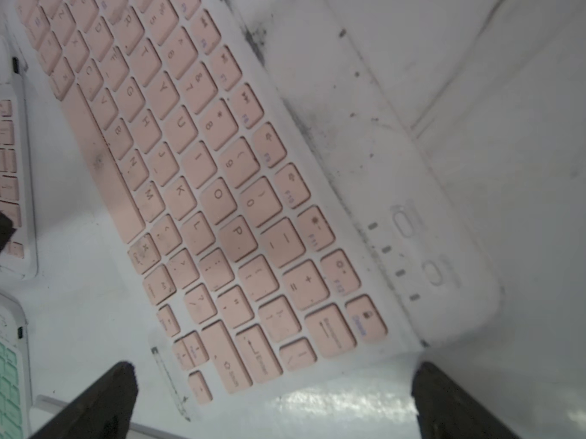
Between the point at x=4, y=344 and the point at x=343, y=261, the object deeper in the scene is the point at x=4, y=344.
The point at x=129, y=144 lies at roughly 13.4 cm from the camera.
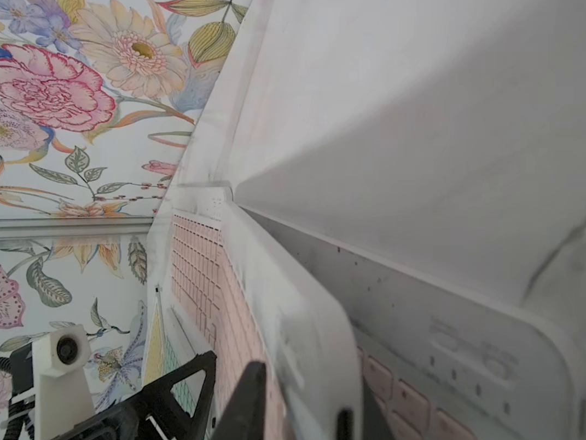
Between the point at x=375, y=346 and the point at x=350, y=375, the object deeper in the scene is the point at x=375, y=346.
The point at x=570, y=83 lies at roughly 8.5 cm from the camera.
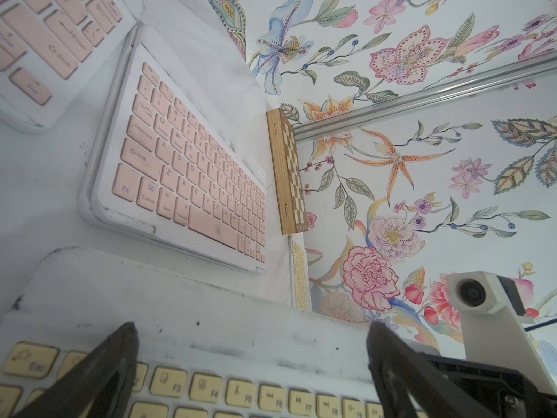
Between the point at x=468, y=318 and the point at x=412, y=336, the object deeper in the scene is the point at x=412, y=336.
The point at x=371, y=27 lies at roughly 45.8 cm from the camera.
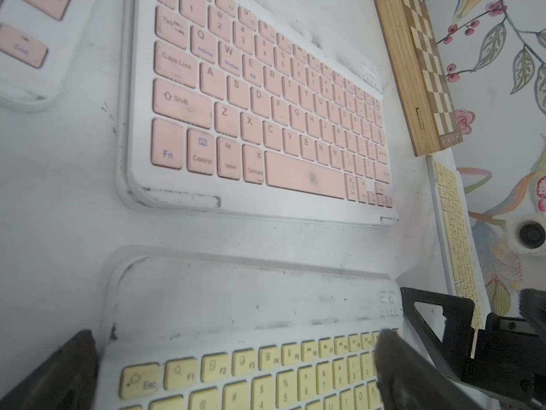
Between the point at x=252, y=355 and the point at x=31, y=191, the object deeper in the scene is the point at x=252, y=355.
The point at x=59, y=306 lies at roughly 8.6 cm from the camera.
